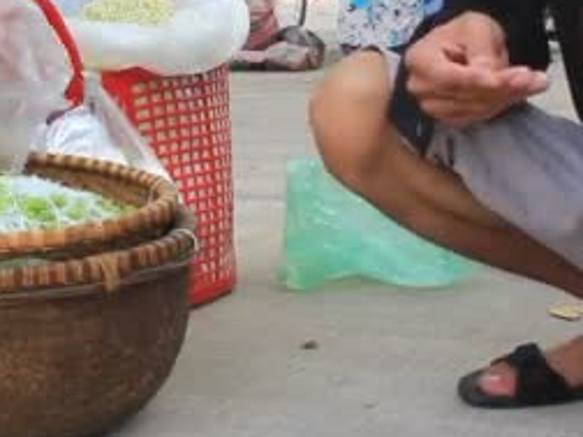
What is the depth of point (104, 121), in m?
2.42
